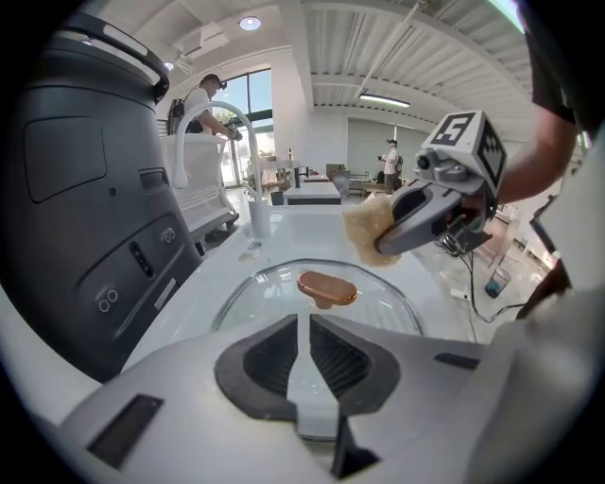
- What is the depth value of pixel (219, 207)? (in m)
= 0.878
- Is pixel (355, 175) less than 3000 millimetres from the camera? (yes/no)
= no
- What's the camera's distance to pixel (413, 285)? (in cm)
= 22.4
